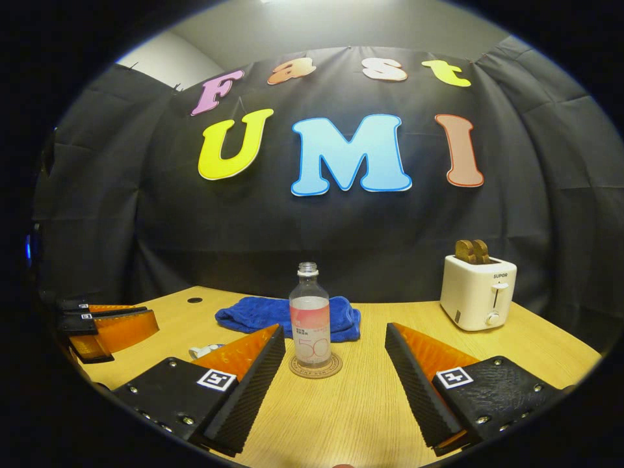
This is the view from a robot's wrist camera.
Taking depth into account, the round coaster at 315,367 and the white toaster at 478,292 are 33 centimeters apart.
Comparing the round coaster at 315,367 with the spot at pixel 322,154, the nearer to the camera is the round coaster at 315,367.
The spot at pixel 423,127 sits 53 centimeters from the camera.
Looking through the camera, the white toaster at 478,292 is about 28 centimeters away.
